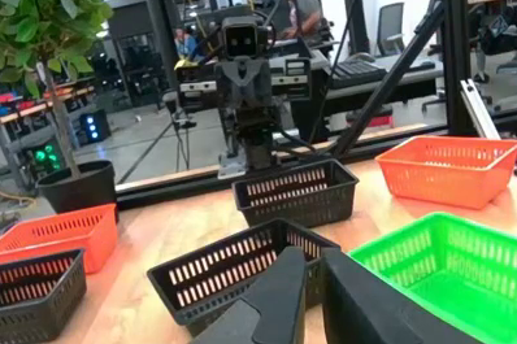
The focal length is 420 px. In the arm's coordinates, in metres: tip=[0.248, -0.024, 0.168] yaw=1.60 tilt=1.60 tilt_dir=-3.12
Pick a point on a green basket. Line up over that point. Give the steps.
Green basket: pixel (508, 290)
Spot straight below the gripper: below the picture
Gap right in the picture ≈ 0.155 m
Gap up in the picture ≈ 0.207 m
Picture right, in the arm's axes = (cos(yaw), sin(yaw)) = (cos(1.60), sin(1.60)) = (-0.029, 1.000)
Picture up, in the arm's axes = (-sin(yaw), cos(yaw)) = (-1.000, -0.029)
Move = gap right × picture right + gap up × picture up = 0.155 × (-0.029, 1.000) + 0.207 × (-1.000, -0.029) = (-0.211, 0.149) m
Goal = tip + move = (0.248, -0.024) + (-0.211, 0.149) = (0.037, 0.125) m
Length of the move = √((-0.211)² + 0.149²) = 0.258 m
Lined up before the move (within 0.02 m)? 0.258 ≥ 0.02, so no
